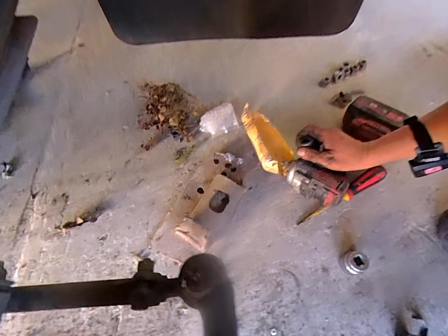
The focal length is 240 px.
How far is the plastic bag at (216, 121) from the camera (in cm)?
62.6
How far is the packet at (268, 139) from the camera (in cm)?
58.0
